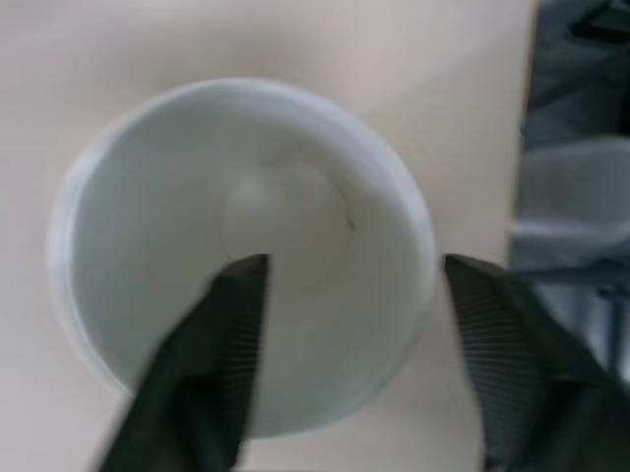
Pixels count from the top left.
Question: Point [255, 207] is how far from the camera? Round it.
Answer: 16cm

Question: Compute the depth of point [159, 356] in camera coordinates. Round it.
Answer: 6cm

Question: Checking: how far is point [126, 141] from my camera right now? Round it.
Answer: 8cm

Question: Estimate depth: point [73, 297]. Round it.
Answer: 8cm

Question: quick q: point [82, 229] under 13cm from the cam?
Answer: yes

